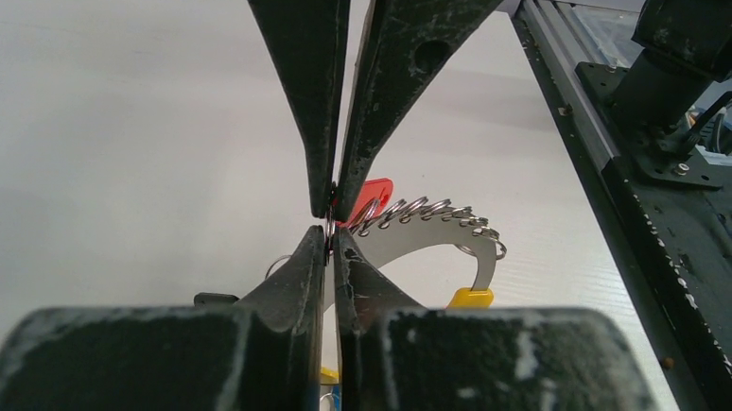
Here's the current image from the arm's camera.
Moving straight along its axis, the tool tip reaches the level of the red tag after 2.5 centimeters.
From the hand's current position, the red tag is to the right.
